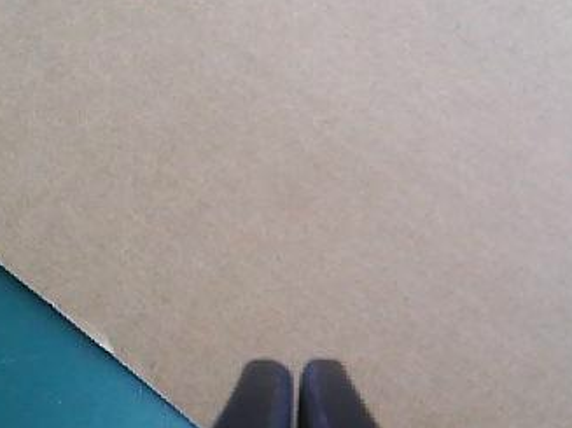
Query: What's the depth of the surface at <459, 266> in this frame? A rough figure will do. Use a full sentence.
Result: In this image, the depth of the surface at <459, 266> is roughly 27 cm.
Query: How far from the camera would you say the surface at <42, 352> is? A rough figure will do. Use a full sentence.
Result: In this image, the depth of the surface at <42, 352> is roughly 27 cm.
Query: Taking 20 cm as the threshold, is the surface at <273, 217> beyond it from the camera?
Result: yes
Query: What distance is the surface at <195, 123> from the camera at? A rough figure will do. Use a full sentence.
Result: The distance from the camera to the surface at <195, 123> is 30 cm.
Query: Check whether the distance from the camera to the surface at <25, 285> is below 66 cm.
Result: yes
